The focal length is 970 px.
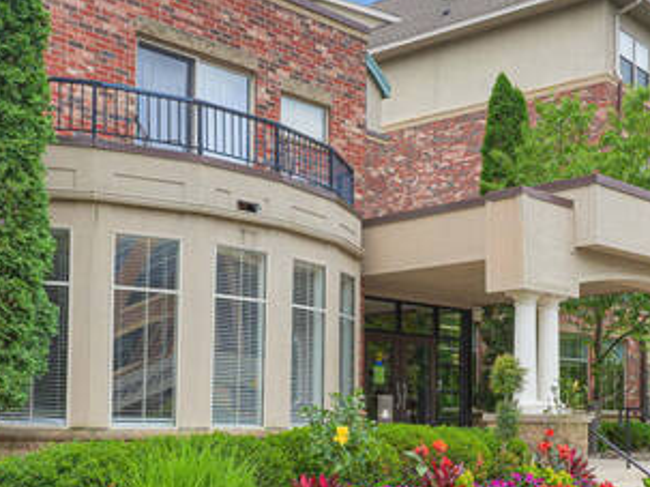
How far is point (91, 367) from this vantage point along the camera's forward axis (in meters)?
11.8

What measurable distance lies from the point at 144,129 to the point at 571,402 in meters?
7.42

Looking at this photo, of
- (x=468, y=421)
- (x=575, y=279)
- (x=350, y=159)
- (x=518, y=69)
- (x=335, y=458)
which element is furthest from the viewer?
(x=518, y=69)

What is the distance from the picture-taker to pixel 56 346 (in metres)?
11.9

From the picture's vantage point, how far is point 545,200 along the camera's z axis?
46.4 feet

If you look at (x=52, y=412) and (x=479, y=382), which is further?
(x=479, y=382)

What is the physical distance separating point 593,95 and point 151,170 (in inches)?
672

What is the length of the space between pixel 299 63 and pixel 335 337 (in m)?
5.29

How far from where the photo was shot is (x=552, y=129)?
21555mm

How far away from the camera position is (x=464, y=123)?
1125 inches

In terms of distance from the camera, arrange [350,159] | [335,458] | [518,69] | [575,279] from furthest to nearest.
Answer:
[518,69] → [350,159] → [575,279] → [335,458]

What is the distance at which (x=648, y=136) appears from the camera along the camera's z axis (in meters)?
20.2

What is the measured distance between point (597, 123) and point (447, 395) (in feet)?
31.4

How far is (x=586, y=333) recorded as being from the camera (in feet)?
68.3

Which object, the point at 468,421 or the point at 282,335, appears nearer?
the point at 282,335

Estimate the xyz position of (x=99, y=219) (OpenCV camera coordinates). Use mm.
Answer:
(-2706, -272, 12170)

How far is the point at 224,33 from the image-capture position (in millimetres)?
16207

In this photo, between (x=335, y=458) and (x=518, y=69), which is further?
(x=518, y=69)

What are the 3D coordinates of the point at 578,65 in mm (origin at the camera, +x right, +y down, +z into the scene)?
(7051, -4965, 26794)

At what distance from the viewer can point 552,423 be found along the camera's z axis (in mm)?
13209

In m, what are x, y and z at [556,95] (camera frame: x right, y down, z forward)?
(6.50, -4.15, 26.97)

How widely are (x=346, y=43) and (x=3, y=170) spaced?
8783mm

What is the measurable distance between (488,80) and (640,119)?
8.85m
